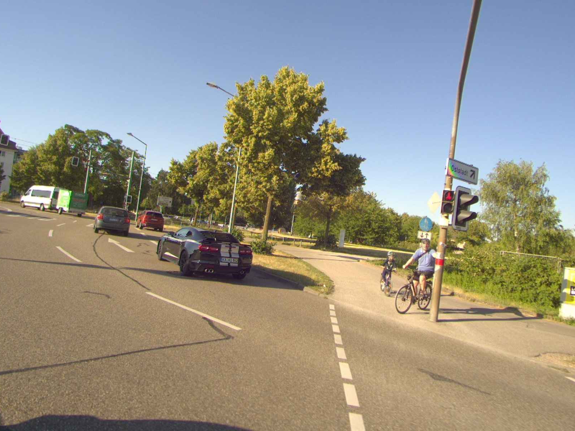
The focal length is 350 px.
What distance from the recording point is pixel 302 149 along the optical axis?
19.0m

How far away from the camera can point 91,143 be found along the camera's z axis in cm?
5822

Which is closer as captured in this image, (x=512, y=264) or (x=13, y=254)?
(x=13, y=254)

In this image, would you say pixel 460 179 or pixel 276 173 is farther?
pixel 276 173

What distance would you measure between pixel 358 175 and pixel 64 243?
13618 mm

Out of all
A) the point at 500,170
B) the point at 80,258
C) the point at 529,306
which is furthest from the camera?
the point at 500,170

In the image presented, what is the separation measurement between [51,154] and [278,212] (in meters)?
35.0

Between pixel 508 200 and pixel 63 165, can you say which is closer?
pixel 508 200

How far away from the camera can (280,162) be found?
1785 centimetres

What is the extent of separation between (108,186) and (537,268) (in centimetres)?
6965

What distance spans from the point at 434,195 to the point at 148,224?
24.3m

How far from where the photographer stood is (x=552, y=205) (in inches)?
1377

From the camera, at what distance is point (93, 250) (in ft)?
41.3

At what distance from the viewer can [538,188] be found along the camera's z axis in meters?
34.4

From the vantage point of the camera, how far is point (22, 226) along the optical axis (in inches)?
658

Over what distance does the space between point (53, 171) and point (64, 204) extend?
62.9ft

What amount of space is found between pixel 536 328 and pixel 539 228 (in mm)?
30429

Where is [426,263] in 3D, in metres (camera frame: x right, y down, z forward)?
(3.65, 1.21, 9.28)

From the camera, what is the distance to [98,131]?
61.9 meters

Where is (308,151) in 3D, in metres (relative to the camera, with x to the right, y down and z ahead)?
(1.09, -3.21, 18.43)

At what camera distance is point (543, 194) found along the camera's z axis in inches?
1461

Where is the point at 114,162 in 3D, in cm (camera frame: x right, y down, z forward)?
(-3133, -920, 6480)

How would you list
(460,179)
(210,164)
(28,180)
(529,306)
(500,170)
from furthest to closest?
1. (28,180)
2. (500,170)
3. (210,164)
4. (529,306)
5. (460,179)
